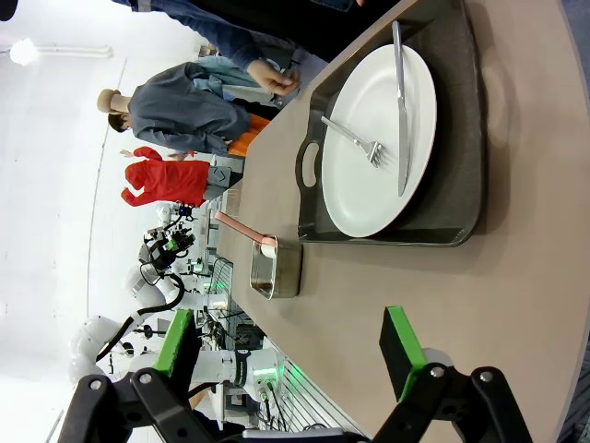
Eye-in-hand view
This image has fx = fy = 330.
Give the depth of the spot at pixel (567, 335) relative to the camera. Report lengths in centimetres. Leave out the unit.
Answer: 17.5
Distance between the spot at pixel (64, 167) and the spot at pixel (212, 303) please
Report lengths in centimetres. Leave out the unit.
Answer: 347.0
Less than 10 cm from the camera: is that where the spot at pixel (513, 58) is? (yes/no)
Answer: No
